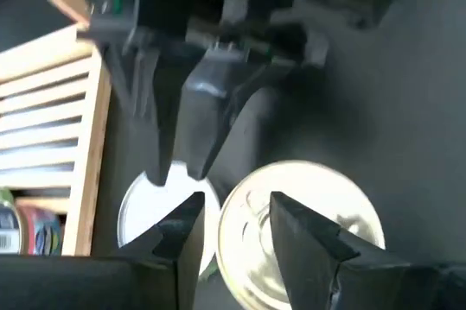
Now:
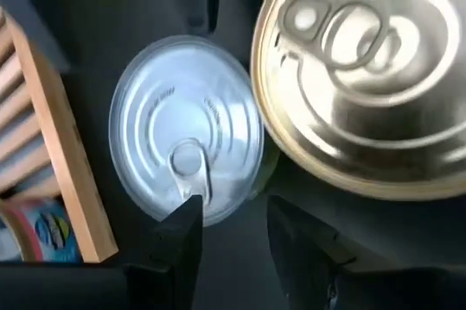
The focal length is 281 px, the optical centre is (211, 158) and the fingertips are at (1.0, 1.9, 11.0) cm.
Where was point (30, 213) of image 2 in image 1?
[37, 223]
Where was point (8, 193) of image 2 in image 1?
[19, 192]
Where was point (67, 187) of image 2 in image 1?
[75, 208]
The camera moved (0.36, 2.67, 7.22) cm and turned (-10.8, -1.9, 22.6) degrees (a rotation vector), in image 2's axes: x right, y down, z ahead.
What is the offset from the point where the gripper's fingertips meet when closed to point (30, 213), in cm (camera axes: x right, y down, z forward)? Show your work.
Same point in image 1: (37, 223)
Lens distortion: small
Without the rotation = (37, 223) rotated by (10.8, 1.9, -22.6) degrees = (83, 225)
Shift in x = 83 - 30 = 53 px
Pixels from centre = 83 - 211 = -128 px
Depth = (focal length * move right - pixels from centre * move ahead) / shift = (281 * 0.36 - (-128) * 7.22) / 53 = (101.16 - (-924.16)) / 53 = 1025.32 / 53 = 19.3 cm
Right of the camera = (x - centre x) * depth / focal length = (30 - 211) * 19.3 / 281 = -12.4 cm
Down from the camera = (y - centre y) * depth / focal length = (213 - 158) * 19.3 / 281 = 3.8 cm
Offset = (right, down, depth) - fingertips = (-12.4, 3.8, 19.3) - (1.0, 1.9, 11.0) = (-13.4, 1.9, 8.3) cm
If I closed now, would that point be between the fingertips? no
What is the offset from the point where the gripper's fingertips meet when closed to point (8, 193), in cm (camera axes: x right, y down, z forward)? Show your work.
Same point in image 1: (19, 192)
Lens distortion: small
Without the rotation = (19, 192) rotated by (10.8, 1.9, -22.6) degrees = (54, 206)
Shift in x = 54 - 8 = 46 px
Pixels from centre = 54 - 211 = -157 px
Depth = (focal length * move right - pixels from centre * move ahead) / shift = (281 * 0.36 - (-157) * 7.22) / 46 = (101.16 - (-1133.54)) / 46 = 1234.7 / 46 = 26.8 cm
Right of the camera ≈ -19.7 cm
Down from the camera ≈ 3.4 cm
Offset = (right, down, depth) - fingertips = (-19.7, 3.4, 26.8) - (1.0, 1.9, 11.0) = (-20.7, 1.5, 15.8) cm
If I closed now, would that point be between the fingertips? no
